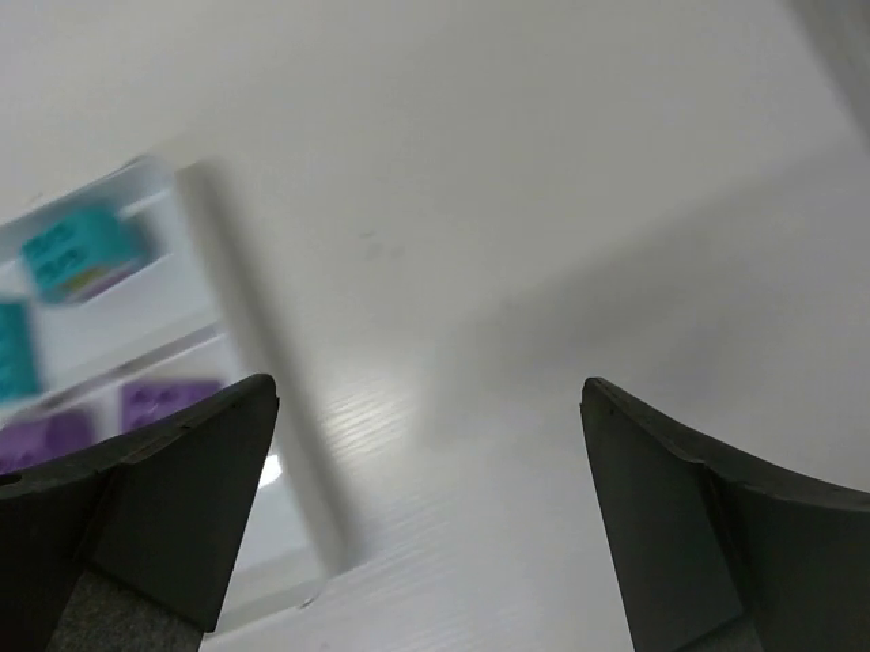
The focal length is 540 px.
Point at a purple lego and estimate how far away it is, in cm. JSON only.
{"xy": [150, 401], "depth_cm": 30.5}
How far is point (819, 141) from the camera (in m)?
0.312
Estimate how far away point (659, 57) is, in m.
0.322
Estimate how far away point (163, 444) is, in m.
0.094
